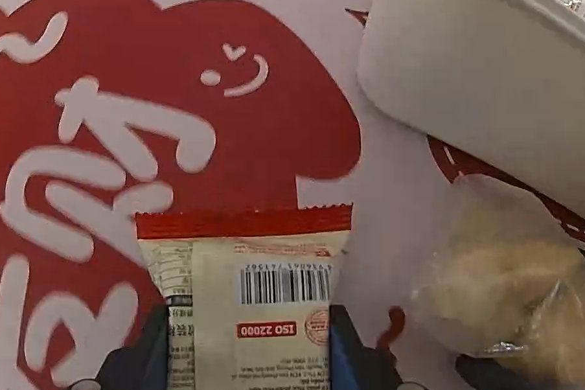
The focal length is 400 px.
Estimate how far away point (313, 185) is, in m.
0.140
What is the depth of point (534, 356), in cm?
9.1
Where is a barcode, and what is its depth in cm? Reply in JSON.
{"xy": [271, 281], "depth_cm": 10.8}
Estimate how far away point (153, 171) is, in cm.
14.1
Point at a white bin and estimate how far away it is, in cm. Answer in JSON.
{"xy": [470, 56], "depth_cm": 9.2}
